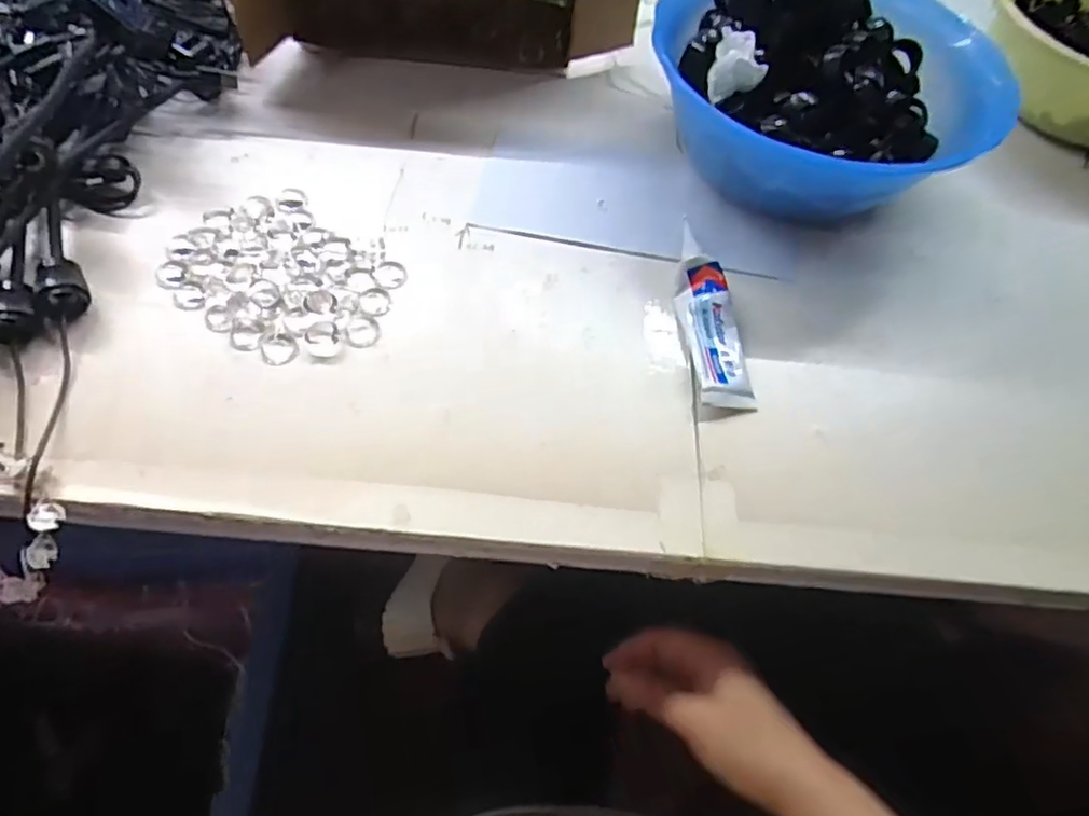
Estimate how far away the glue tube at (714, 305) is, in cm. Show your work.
Edges: (683, 221), (728, 411)
Physical span ≈ 12.7 cm
Apparent span = √((728 - 683)² + (411 - 221)²) = 195 px
Focal length ≈ 660 px
Depth = focal length · physical span / apparent span = 660 · 12.7 / 195 = 43.0 cm
